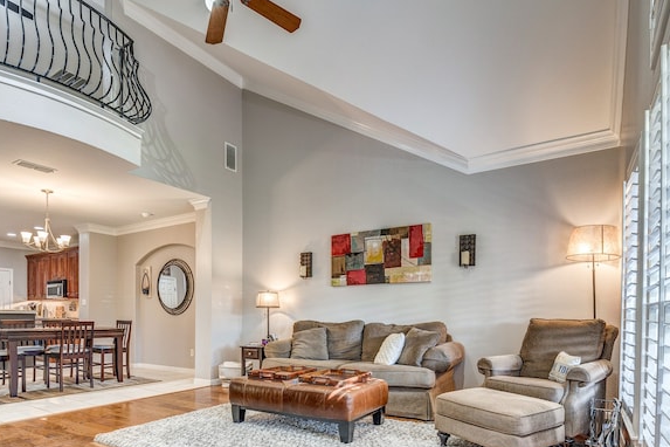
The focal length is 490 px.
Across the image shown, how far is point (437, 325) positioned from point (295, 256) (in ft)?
7.96

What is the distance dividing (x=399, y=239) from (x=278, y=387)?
8.38 ft

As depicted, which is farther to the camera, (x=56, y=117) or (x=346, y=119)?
(x=346, y=119)

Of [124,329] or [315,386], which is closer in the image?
[315,386]

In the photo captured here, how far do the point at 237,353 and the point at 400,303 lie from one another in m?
2.72

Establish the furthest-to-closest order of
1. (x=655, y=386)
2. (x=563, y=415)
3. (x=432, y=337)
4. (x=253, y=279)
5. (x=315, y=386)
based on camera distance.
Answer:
(x=253, y=279) → (x=432, y=337) → (x=315, y=386) → (x=563, y=415) → (x=655, y=386)

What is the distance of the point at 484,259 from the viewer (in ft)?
17.6

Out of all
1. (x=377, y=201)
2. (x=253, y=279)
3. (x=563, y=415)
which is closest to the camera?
(x=563, y=415)

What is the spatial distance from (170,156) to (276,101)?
1.90m

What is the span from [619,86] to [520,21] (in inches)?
42.1

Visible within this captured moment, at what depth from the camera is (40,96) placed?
4111 mm

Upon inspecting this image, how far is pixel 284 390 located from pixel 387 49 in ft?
9.57

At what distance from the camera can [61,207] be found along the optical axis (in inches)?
285

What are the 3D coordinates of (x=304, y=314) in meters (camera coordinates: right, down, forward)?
(-0.43, 1.26, 6.81)

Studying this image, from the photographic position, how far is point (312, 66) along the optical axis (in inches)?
177

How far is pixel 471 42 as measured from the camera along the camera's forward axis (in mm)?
3617

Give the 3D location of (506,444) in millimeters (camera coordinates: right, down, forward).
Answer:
(1119, 1436, 3221)

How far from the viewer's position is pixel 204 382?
6765mm

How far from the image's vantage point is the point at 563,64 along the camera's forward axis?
3.72 meters

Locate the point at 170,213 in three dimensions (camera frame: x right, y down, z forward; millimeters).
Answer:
(-2702, -163, 7955)

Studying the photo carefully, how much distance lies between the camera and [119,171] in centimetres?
538

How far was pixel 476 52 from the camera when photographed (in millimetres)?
3687

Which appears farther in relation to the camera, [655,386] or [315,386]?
[315,386]
